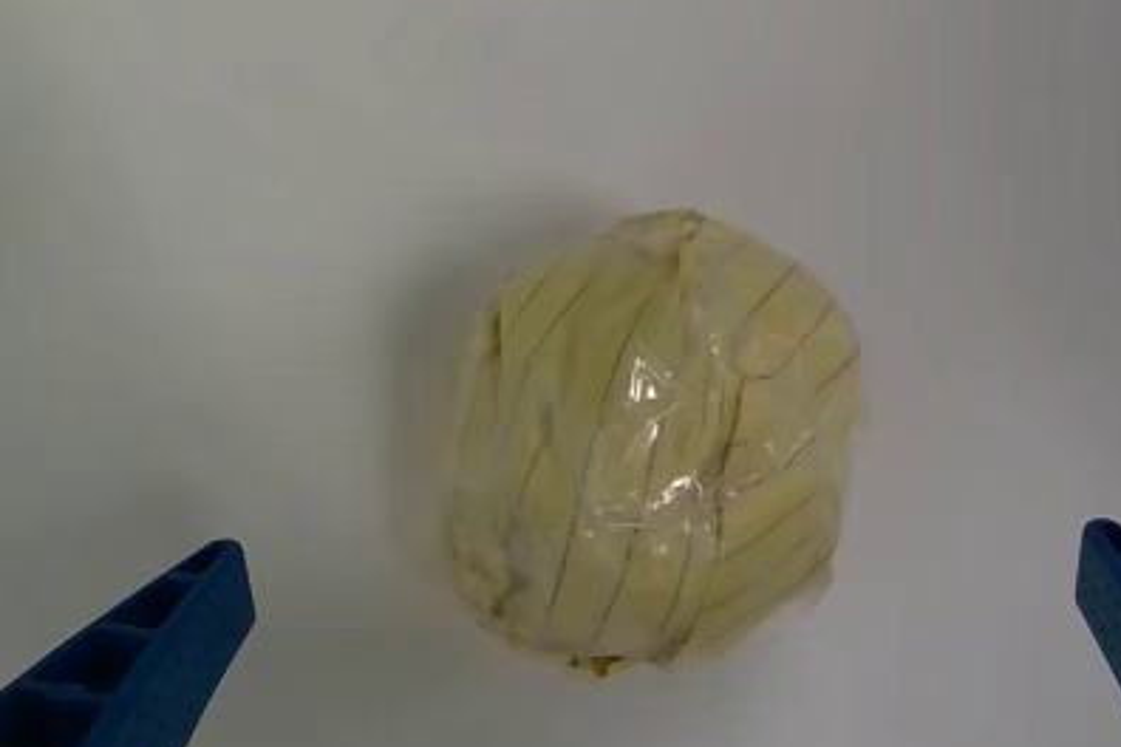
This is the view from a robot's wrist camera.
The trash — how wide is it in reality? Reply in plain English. I'd say 0.06 metres.
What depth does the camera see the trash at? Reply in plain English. It's roughly 0.14 metres from the lens.
